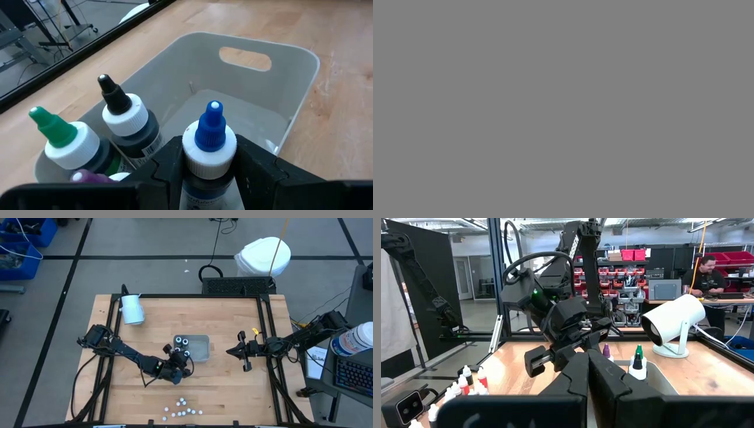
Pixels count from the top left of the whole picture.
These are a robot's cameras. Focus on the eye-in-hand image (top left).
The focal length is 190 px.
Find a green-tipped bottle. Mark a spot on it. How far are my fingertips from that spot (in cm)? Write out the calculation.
Where the fingertips would meet: pixel (205, 140), depth ≈ 11.0 cm
Green-tipped bottle: pixel (67, 140), depth ≈ 10.8 cm
Ahead = object depth − fingertip depth = 10.8 − 11.0 = -0.2 cm
Right of the fingertips ≈ -8.0 cm
Down from the fingertips ≈ 0.0 cm
Total distance = √(ahead² + right² + down²) = √((-0.2)² + (-8.0)² + 0.0²) = 8.0 cm
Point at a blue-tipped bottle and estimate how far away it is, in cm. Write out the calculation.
Location: (210, 146)
Edge pixels: (186, 154), (233, 154)
Size in pixels = 233 − 186 = 47 px
Physical size ≈ 2.2 cm
Distance from the camera = focal length × physical size ÷ size in pixels = 190 × 2.2 ÷ 47 = 8.9 cm
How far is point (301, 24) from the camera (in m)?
0.324
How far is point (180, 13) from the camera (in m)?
0.471
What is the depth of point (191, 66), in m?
0.233
